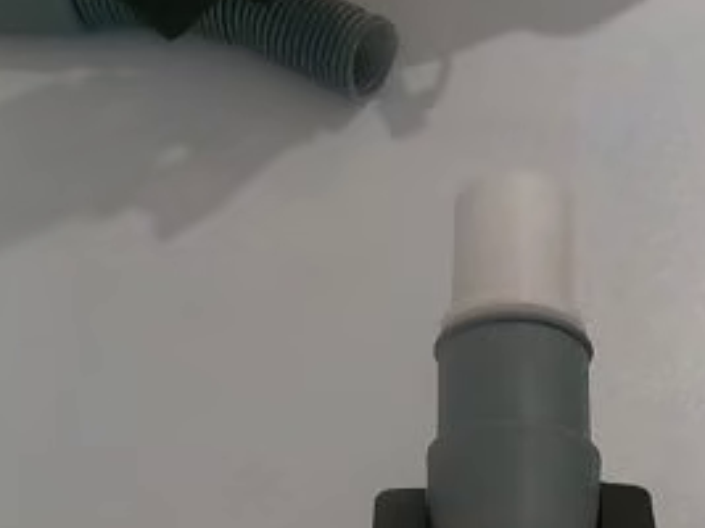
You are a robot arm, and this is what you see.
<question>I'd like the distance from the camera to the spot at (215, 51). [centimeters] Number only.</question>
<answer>34.5</answer>
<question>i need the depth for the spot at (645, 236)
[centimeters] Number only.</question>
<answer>28.6</answer>
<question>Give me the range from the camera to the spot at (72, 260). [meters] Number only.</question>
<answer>0.300</answer>
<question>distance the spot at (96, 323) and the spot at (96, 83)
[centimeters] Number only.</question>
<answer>9.0</answer>
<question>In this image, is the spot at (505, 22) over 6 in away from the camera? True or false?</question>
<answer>true</answer>
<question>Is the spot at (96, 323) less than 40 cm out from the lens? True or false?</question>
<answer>true</answer>
